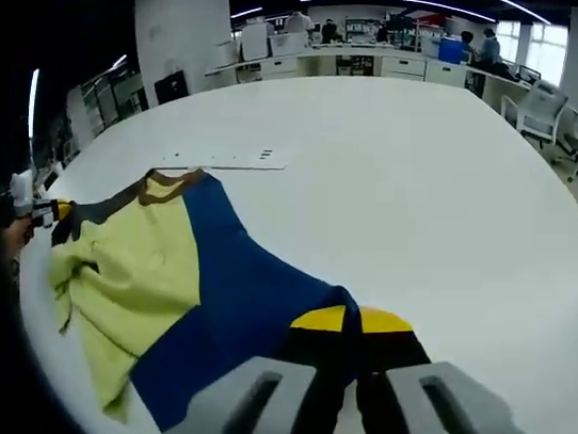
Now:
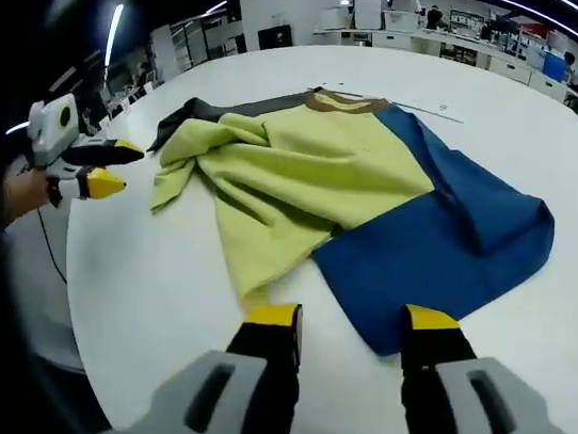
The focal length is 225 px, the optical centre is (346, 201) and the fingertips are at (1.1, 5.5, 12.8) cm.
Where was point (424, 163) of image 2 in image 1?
[203, 262]
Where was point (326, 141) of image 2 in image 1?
[122, 261]
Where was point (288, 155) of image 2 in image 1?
[101, 281]
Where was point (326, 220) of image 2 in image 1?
[125, 349]
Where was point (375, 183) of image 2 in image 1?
[157, 302]
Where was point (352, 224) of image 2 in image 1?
[137, 354]
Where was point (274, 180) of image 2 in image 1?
[97, 311]
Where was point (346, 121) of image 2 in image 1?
[156, 215]
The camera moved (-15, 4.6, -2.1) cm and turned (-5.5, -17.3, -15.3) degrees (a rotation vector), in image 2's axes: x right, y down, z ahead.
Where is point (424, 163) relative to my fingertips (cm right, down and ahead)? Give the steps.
In image 1: (203, 262)
Lens distortion: too large to triangulate
Depth ≈ 20.7 cm
Right of the camera ≈ 7.6 cm
Down from the camera ≈ -3.7 cm
Offset = (right, down, depth) - fingertips = (7.6, -3.7, 20.7) - (1.1, 5.5, 12.8) = (6.5, -9.2, 7.9) cm
Between the fingers? no
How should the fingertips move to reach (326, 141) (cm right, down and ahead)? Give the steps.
In image 1: (122, 261)
Lens distortion: too large to triangulate
Depth ≈ 20.5 cm
Right of the camera ≈ -1.9 cm
Down from the camera ≈ -5.6 cm
Offset = (right, down, depth) - fingertips = (-1.9, -5.6, 20.5) - (1.1, 5.5, 12.8) = (-3.0, -11.1, 7.7) cm
Between the fingers? no
